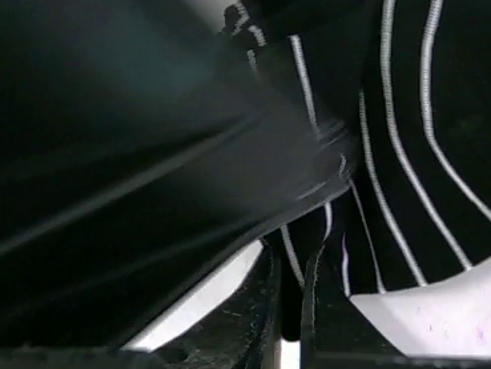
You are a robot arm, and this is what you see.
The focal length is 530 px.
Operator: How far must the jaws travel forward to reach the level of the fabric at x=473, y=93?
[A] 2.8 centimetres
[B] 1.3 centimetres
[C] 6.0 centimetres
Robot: A
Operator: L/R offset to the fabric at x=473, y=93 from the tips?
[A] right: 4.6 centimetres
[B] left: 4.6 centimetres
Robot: A
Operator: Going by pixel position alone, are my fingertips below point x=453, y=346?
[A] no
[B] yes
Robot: A
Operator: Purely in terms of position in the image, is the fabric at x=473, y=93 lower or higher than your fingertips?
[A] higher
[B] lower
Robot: A
